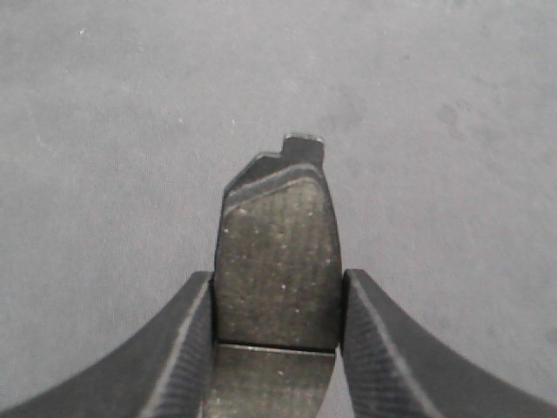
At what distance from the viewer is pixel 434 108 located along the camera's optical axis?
0.45 m

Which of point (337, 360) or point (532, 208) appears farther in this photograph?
point (532, 208)

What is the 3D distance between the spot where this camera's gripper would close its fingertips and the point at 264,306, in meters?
0.005

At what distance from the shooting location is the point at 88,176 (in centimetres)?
42.3

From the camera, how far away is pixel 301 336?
11.9cm

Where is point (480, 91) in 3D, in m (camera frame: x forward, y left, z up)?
(0.459, -0.212, 0.110)

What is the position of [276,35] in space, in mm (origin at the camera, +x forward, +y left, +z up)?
(501, 4, 186)

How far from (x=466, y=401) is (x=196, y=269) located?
1.102 ft

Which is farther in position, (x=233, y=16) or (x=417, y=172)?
(x=233, y=16)

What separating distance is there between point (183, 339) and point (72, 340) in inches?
12.84

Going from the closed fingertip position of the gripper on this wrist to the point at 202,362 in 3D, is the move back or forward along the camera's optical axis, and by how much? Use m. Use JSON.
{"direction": "back", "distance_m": 0.018}

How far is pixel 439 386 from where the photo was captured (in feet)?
0.22

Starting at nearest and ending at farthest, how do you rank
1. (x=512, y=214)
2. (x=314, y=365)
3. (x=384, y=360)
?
(x=384, y=360) → (x=314, y=365) → (x=512, y=214)

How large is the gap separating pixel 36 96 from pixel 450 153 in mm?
437

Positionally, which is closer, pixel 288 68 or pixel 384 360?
pixel 384 360

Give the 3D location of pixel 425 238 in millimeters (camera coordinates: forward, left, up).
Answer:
(387, -131, -39)

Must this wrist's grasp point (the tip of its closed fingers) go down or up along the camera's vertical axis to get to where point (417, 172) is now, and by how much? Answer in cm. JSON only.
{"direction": "up", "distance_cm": 5.1}

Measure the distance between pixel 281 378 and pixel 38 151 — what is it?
40.9 centimetres

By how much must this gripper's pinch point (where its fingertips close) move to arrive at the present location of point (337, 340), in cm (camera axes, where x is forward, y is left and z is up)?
(0.0, -1.6, -1.1)

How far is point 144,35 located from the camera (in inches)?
19.87

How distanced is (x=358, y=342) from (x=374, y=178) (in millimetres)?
326

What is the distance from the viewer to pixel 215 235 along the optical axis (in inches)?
15.47

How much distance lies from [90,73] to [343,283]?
45.5 centimetres

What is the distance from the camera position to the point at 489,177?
413 millimetres

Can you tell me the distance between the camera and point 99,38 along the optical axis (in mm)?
504

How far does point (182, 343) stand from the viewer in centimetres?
8.5

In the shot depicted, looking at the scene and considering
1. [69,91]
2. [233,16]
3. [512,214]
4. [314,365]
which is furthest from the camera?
[233,16]
